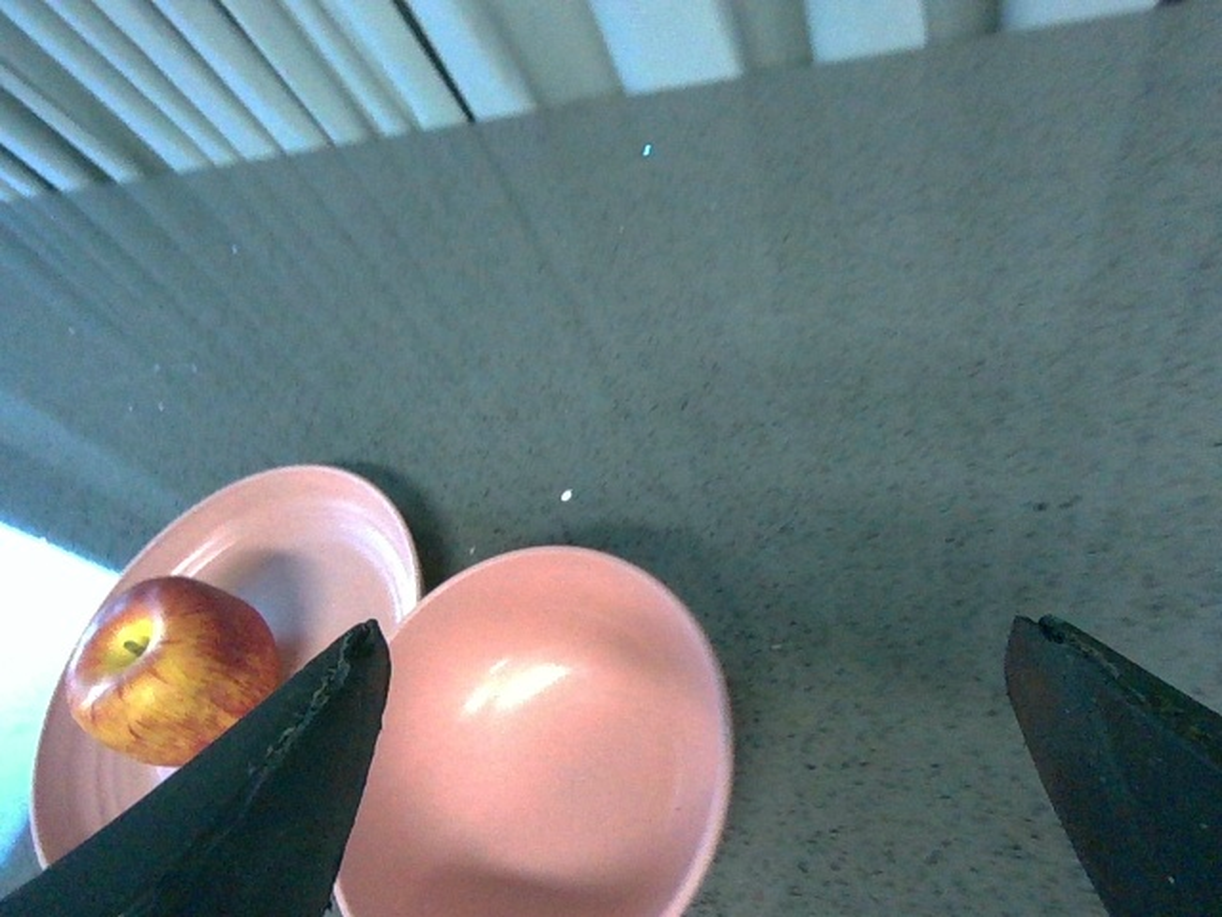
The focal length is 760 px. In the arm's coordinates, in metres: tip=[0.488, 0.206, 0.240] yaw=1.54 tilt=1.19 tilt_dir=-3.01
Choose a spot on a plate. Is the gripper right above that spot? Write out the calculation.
Plate: at (302, 539)
Where the gripper would land: (848, 862)
Gap right in the image ≈ -0.249 m
Gap up in the image ≈ 0.159 m
Image right, in the arm's axes = (cos(yaw), sin(yaw)) = (cos(1.54), sin(1.54)) = (0.031, 1.000)
Image up, in the arm's axes = (-sin(yaw), cos(yaw)) = (-1.000, 0.031)
Move = gap right × image right + gap up × image up = -0.249 × (0.031, 1.000) + 0.159 × (-1.000, 0.031) = (-0.167, -0.244) m
Target = tip + move = (0.488, 0.206) + (-0.167, -0.244) = (0.321, -0.038) m
Distance to move = √((-0.167)² + (-0.244)²) = 0.296 m
Lined up (within 0.02 m)? 0.296 ≥ 0.02, so no
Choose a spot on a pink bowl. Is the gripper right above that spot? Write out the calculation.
Pink bowl: at (548, 774)
Where the gripper would land: (848, 862)
Gap right in the image ≈ -0.103 m
Gap up in the image ≈ 0.034 m
Image right, in the arm's axes = (cos(yaw), sin(yaw)) = (cos(1.54), sin(1.54)) = (0.031, 1.000)
Image up, in the arm's axes = (-sin(yaw), cos(yaw)) = (-1.000, 0.031)
Move = gap right × image right + gap up × image up = -0.103 × (0.031, 1.000) + 0.034 × (-1.000, 0.031) = (-0.037, -0.102) m
Target = tip + move = (0.488, 0.206) + (-0.037, -0.102) = (0.451, 0.104) m
Distance to move = √((-0.037)² + (-0.102)²) = 0.109 m
Lined up (within 0.02 m)? 0.109 ≥ 0.02, so no
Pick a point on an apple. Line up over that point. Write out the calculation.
Apple: at (176, 658)
Where the gripper would land: (848, 862)
Gap right in the image ≈ -0.234 m
Gap up in the image ≈ 0.071 m
Image right, in the arm's axes = (cos(yaw), sin(yaw)) = (cos(1.54), sin(1.54)) = (0.031, 1.000)
Image up, in the arm's axes = (-sin(yaw), cos(yaw)) = (-1.000, 0.031)
Move = gap right × image right + gap up × image up = -0.234 × (0.031, 1.000) + 0.071 × (-1.000, 0.031) = (-0.078, -0.232) m
Target = tip + move = (0.488, 0.206) + (-0.078, -0.232) = (0.410, -0.026) m
Distance to move = √((-0.078)² + (-0.232)²) = 0.245 m
Lined up to begin with (within 0.02 m)? 0.245 ≥ 0.02, so no
